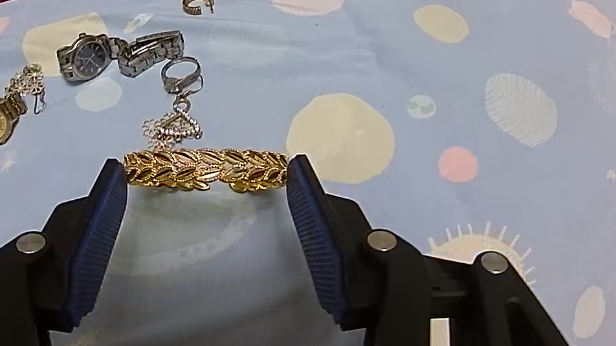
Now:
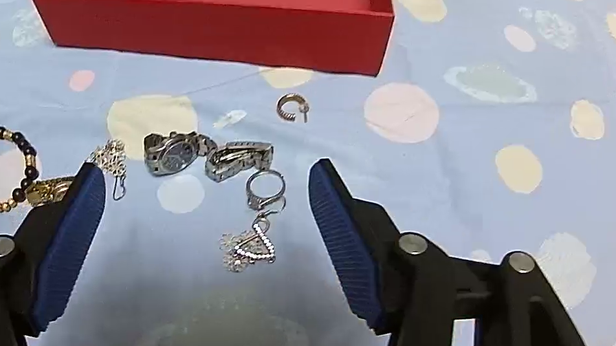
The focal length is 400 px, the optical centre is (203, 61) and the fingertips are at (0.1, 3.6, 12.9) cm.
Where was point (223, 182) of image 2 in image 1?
[139, 75]
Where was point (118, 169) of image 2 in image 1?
[36, 87]
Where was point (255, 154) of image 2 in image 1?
[165, 43]
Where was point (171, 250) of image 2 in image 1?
[95, 147]
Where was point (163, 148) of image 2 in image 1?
[73, 49]
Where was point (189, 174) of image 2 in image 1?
[105, 76]
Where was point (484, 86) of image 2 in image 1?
out of view
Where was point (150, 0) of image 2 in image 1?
out of view
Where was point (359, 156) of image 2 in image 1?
[270, 30]
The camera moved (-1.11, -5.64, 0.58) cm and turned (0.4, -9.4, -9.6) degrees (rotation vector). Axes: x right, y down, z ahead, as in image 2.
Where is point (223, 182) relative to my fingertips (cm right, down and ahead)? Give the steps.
In image 1: (139, 75)
Lens distortion: small
With the camera's turn undone = (139, 75) rotated by (-0.4, 9.4, 9.6) degrees = (203, 72)
Parallax in y = 72 - 182 = -110 px
Pixels from centre = 72 - 61 = 11 px
Depth = (focal length * move down - pixels from centre * move ahead) / parallax = (400 * (-5.64) - 11 * 0.58) / (-110) = (-2256 - 6.38) / (-110) = -2262.38 / (-110) = 20.6 cm
Right of the camera ≈ 1.1 cm
Down from the camera ≈ 6.4 cm
From the fingertips = (right, down, depth) - fingertips = (1.1, 6.4, 20.6) - (0.1, 3.6, 12.9) = (1.0, 2.8, 7.7) cm
Between the fingers? no
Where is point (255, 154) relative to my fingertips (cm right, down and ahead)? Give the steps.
In image 1: (165, 43)
Lens distortion: small
With the camera's turn undone = (165, 43) rotated by (-0.4, 9.4, 9.6) degrees = (234, 45)
Parallax in y = 45 - 154 = -109 px
Pixels from centre = 45 - 61 = -16 px
Depth = (focal length * move down - pixels from centre * move ahead) / parallax = (400 * (-5.64) - (-16) * 0.58) / (-109) = (-2256 - (-9.28)) / (-109) = -2246.72 / (-109) = 20.6 cm
Right of the camera ≈ 2.8 cm
Down from the camera ≈ 4.9 cm
From the fingertips = (right, down, depth) - fingertips = (2.8, 4.9, 20.6) - (0.1, 3.6, 12.9) = (2.7, 1.3, 7.7) cm
Between the fingers? no
